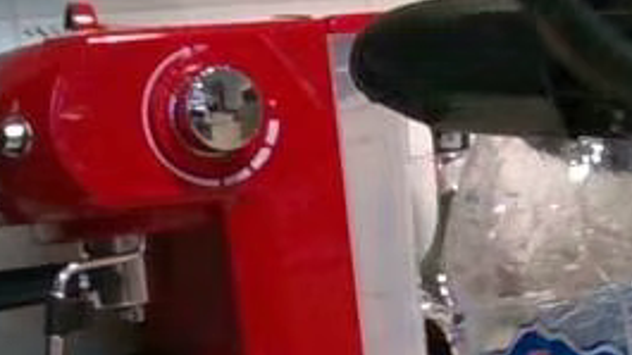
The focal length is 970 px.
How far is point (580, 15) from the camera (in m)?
0.101
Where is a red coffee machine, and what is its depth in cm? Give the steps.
Location: (218, 167)
Opposite edges: (44, 299), (409, 239)
Span in the image = sqrt((409 - 44)**2 + (299 - 239)**2) = 370 px
Real span ~ 20.3 cm
Depth = focal length * real span / span in the image = 970 * 20.3 / 370 = 53.2 cm
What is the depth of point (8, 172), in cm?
49.4
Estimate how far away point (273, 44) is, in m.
0.501
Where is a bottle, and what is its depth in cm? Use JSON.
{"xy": [578, 287], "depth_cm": 20.1}
